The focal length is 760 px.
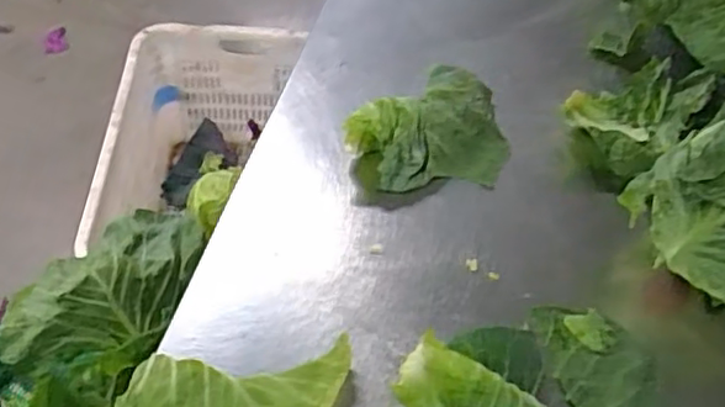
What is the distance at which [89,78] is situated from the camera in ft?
6.337

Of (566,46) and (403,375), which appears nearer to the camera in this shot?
(403,375)

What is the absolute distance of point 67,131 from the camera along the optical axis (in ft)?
5.850

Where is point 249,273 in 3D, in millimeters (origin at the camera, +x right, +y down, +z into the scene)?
(-81, 50, 549)

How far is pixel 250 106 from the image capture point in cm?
167.8

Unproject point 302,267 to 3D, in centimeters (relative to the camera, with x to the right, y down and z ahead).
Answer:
(-4.3, 4.6, 55.3)

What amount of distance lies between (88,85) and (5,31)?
0.246 m

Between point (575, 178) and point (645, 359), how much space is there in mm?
190

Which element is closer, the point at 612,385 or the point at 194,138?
the point at 612,385

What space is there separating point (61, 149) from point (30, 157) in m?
0.070

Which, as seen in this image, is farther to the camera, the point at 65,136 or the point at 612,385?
the point at 65,136

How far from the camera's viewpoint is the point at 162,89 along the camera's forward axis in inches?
62.86

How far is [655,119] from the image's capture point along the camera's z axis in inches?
25.97

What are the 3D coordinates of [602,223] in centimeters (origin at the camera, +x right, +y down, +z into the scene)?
(19.5, 1.7, 62.0)

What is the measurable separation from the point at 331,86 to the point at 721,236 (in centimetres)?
34.9

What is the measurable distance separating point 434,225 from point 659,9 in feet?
1.032

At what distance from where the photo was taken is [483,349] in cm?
50.9

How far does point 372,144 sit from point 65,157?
130.2 cm

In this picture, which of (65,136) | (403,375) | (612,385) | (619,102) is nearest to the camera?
(403,375)

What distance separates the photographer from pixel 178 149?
1689mm

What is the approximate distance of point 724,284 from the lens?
20.03 inches

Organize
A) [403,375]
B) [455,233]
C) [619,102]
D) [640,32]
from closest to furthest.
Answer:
[403,375] → [455,233] → [619,102] → [640,32]

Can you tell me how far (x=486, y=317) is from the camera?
545 millimetres
